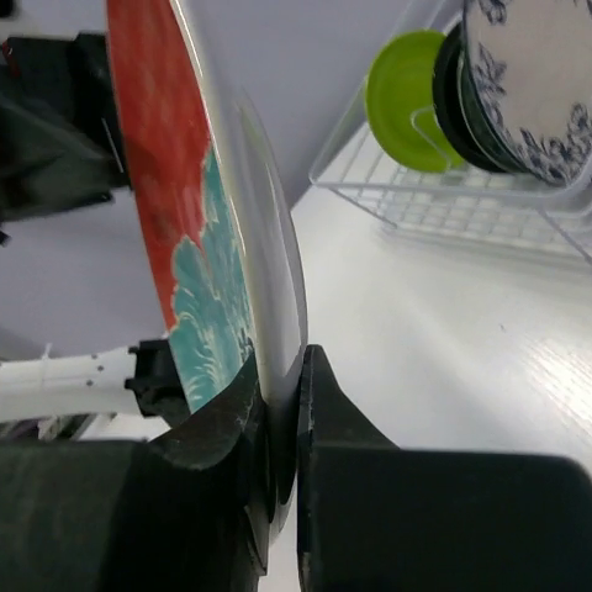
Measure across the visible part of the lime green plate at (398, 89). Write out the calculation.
True span ≈ 14.1 cm
Opposite edges: (399, 36), (419, 169)
Apparent span = √((419 − 399)² + (169 − 36)²) = 134 px
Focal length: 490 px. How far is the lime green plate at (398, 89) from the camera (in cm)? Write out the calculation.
Distance from the camera = focal length × true span / apparent span = 490 × 14.1 / 134 = 51.6 cm
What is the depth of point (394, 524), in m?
0.030
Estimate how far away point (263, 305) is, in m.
0.108
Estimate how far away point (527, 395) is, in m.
0.379
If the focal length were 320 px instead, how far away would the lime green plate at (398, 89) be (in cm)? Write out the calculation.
Distance from the camera = focal length × true span / apparent span = 320 × 14.1 / 134 = 33.7 cm
